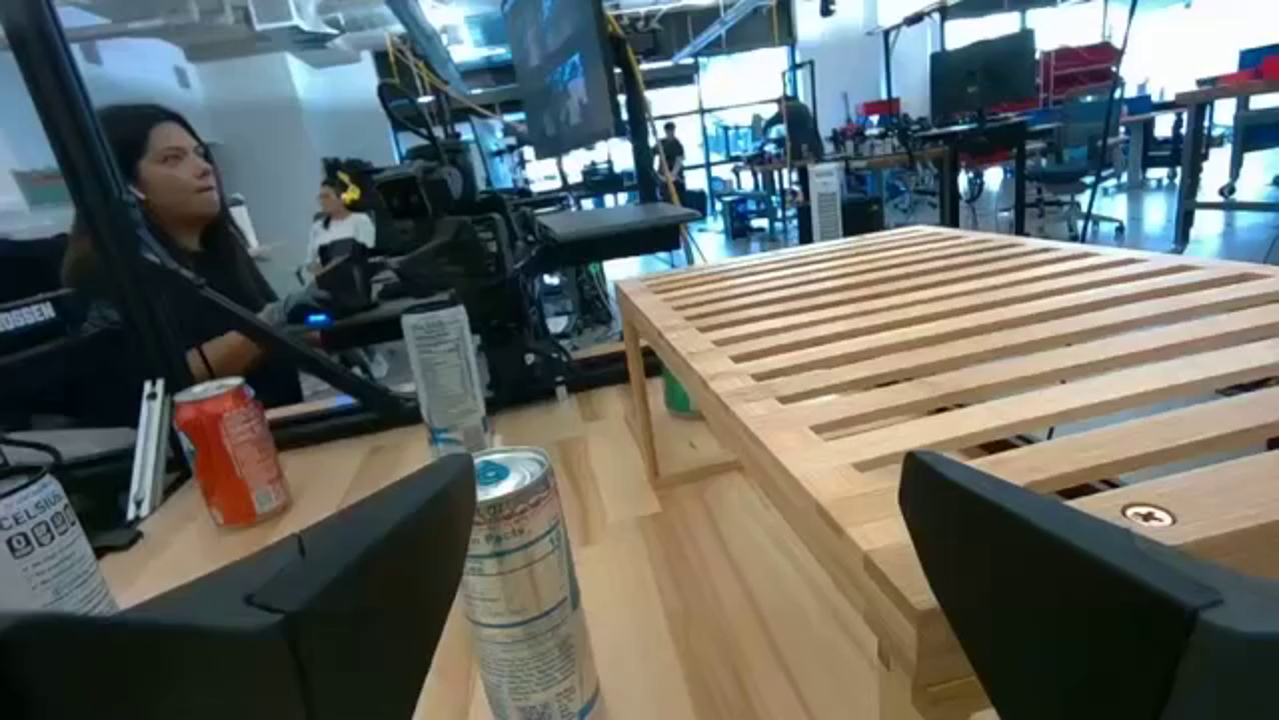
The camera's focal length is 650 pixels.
**What's the straight distance from the red can at (220, 419) over to the white can at (432, 321)? Round it.**
19 cm

**What is the true length of the red can at (220, 419), not its size in pixels? Round it.**
13 cm

